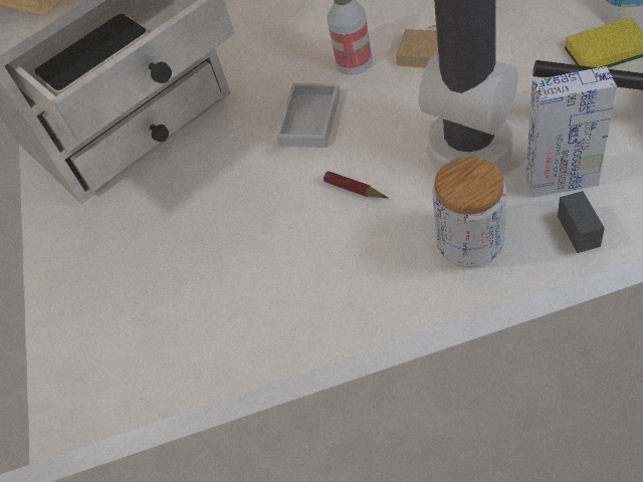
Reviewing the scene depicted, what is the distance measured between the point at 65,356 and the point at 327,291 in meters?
0.359

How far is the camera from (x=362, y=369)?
0.595 meters

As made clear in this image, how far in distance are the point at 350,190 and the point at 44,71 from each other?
0.457 m

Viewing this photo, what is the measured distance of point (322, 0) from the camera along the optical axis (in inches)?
54.40

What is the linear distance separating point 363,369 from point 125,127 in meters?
0.692

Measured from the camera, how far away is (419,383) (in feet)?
2.056

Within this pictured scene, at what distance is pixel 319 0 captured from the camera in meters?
1.383

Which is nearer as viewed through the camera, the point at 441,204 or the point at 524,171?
the point at 441,204

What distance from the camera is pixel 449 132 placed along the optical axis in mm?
1047

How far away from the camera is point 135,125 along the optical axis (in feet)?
3.775

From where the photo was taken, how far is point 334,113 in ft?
3.907

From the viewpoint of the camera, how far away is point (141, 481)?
2.049 ft

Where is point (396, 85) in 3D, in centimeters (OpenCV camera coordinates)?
(12.0, -24.9, 121.4)

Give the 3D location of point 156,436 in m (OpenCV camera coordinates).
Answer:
(-0.129, 0.152, 0.591)

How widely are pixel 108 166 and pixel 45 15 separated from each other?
9.66 inches

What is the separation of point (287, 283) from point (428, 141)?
0.290m

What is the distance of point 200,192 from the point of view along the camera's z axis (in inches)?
45.18

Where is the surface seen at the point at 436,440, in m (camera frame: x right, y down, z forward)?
(0.111, 0.192, 0.729)

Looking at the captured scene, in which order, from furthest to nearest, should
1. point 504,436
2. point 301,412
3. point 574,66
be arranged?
1. point 574,66
2. point 504,436
3. point 301,412

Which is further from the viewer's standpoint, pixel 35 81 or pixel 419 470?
pixel 35 81

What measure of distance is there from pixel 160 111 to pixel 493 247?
553mm

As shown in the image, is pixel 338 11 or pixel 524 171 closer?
pixel 524 171

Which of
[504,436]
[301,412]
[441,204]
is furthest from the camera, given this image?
[441,204]
